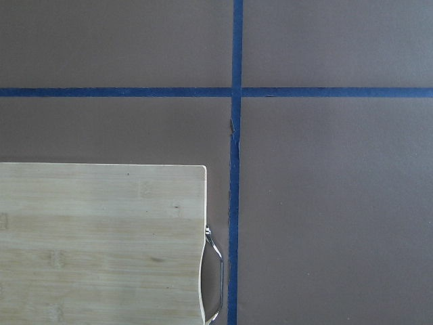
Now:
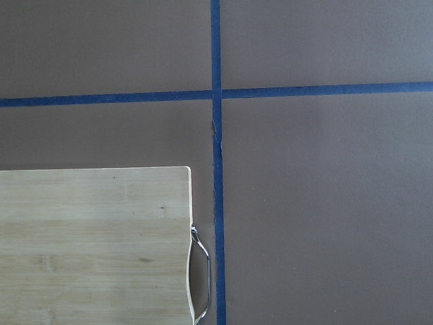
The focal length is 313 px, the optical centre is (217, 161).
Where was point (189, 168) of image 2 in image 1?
[205, 167]
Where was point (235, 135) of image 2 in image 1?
[253, 135]
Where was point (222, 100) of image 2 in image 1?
[242, 98]
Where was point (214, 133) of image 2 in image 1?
[232, 132]
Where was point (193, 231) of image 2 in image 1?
[207, 232]
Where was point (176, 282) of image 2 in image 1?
[187, 284]
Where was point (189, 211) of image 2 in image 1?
[204, 212]
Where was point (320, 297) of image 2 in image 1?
[334, 304]
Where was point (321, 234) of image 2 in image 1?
[338, 240]
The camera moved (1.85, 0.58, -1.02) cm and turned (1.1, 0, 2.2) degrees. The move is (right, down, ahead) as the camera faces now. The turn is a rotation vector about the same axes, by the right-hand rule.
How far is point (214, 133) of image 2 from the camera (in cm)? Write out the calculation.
Same point in image 1: (232, 132)
Lens distortion: small
Corrected for the turn = (232, 132) rotated by (-1.1, 0, -2.2) degrees = (231, 137)
Parallax in x = 231 - 214 = 17 px
Pixels from centre = 231 - 217 = 14 px
Depth = (focal length * move right - pixels from centre * move ahead) / parallax = (313 * 1.85 - 14 * (-1.02)) / 17 = (579.05 - (-14.28)) / 17 = 593.33 / 17 = 34.9 cm
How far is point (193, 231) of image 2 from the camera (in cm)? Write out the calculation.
Same point in image 1: (207, 232)
Lens distortion: small
Corrected for the turn = (207, 232) rotated by (-1.1, 0, -2.2) degrees = (210, 239)
Parallax in x = 210 - 193 = 17 px
Pixels from centre = 210 - 217 = -7 px
Depth = (focal length * move right - pixels from centre * move ahead) / parallax = (313 * 1.85 - (-7) * (-1.02)) / 17 = (579.05 - 7.14) / 17 = 571.91 / 17 = 33.6 cm
